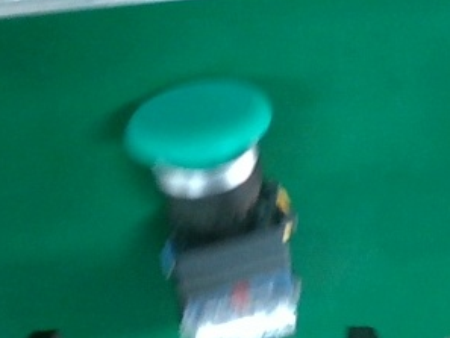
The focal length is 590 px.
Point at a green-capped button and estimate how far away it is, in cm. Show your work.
Pixel: (199, 125)
Endpoints: (127, 131), (270, 119)
Size in the image = sqrt((270 - 127)**2 + (131 - 119)**2) = 144 px
Real size ~ 4.2 cm
Depth = focal length * real size / size in the image = 590 * 4.2 / 144 = 17.2 cm
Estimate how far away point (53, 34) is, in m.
0.161
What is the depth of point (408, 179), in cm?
20.4
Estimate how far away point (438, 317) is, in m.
0.228
